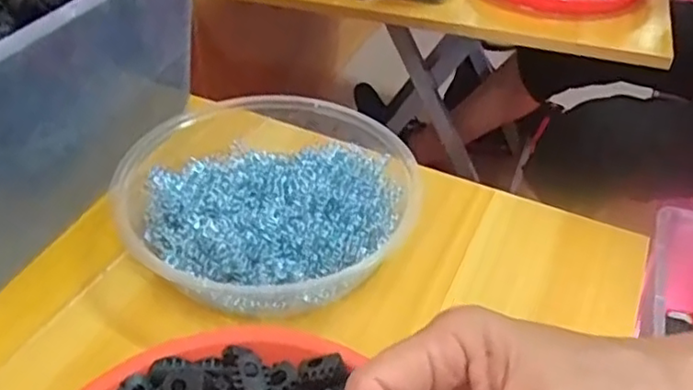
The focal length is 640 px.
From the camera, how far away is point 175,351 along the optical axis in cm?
31.3

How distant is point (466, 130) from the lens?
4.352 feet

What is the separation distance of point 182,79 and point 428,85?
0.57m

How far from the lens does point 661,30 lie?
2.394 ft

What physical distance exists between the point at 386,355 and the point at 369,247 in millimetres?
177

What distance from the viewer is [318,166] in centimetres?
41.3

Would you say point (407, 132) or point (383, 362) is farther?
point (407, 132)

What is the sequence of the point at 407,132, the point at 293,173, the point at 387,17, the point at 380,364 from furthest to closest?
the point at 407,132, the point at 387,17, the point at 293,173, the point at 380,364

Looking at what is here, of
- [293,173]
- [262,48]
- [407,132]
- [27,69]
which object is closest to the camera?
[27,69]

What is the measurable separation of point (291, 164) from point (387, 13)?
417 mm

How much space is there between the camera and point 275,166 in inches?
16.14

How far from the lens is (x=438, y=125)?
1028 millimetres

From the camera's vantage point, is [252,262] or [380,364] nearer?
[380,364]

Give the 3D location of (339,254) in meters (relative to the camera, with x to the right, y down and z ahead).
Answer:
(-0.004, 0.036, 0.381)

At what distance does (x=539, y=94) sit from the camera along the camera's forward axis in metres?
1.08

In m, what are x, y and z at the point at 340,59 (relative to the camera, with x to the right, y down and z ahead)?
(-0.013, -0.302, 1.416)

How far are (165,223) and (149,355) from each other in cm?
9.7

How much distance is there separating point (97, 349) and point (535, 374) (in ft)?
0.81

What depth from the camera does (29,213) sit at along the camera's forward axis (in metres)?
0.39

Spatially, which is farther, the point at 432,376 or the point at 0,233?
the point at 0,233

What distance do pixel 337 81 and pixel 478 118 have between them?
0.35m

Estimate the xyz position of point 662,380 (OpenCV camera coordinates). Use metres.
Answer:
(0.105, 0.062, 0.212)

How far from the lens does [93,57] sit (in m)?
0.40
